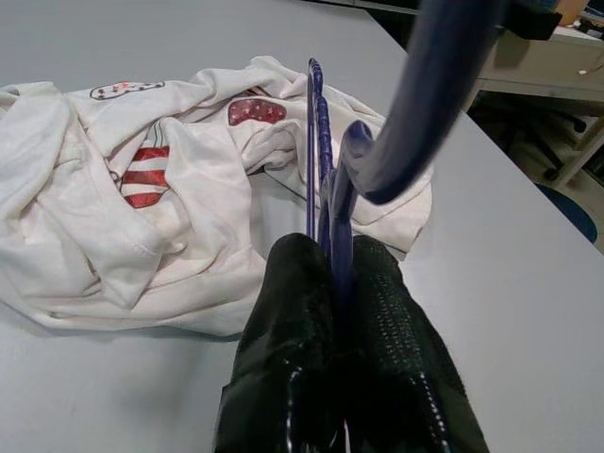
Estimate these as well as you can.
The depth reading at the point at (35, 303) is 7 inches.
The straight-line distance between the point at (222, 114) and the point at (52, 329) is 8 inches.
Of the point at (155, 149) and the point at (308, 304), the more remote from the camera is the point at (155, 149).
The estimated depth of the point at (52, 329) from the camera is 7 inches.
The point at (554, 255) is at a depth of 12 inches.
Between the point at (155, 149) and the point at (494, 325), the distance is 10 inches.
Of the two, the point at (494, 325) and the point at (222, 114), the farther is the point at (222, 114).
